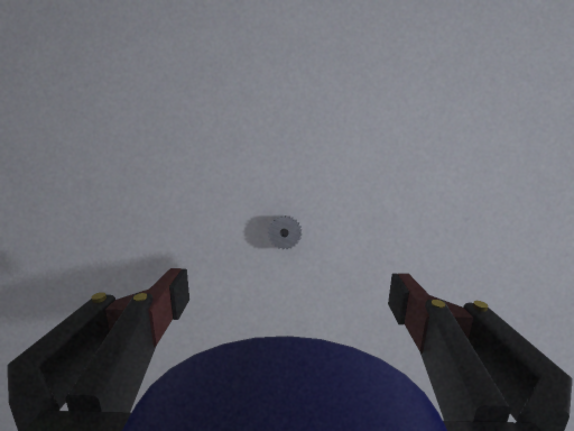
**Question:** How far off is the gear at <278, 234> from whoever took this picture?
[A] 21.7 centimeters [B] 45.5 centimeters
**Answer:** A

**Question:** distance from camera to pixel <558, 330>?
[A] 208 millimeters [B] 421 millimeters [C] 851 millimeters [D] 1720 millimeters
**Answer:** A

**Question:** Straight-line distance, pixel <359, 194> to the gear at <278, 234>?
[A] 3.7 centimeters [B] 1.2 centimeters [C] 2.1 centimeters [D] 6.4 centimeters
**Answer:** D

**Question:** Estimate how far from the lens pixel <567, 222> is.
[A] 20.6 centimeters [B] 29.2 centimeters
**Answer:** A

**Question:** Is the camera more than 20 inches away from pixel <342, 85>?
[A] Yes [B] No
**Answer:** B

